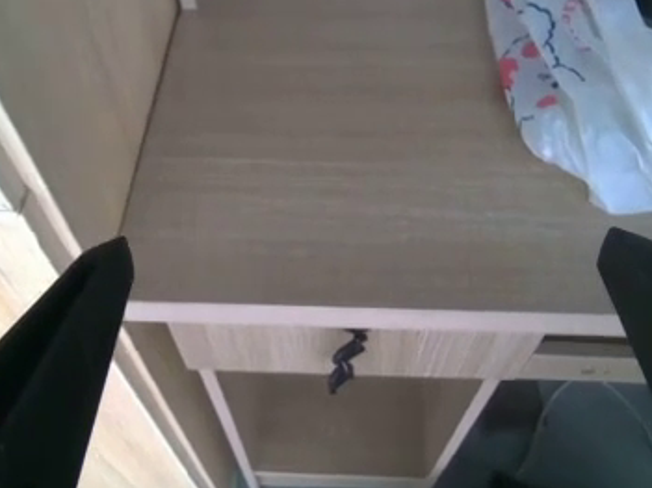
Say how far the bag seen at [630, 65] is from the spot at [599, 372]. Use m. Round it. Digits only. 0.27
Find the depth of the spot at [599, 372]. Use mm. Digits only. 526
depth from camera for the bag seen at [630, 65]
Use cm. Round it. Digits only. 39
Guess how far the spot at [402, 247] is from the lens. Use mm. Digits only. 432
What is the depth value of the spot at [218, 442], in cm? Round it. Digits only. 81
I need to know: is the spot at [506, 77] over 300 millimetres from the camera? Yes.
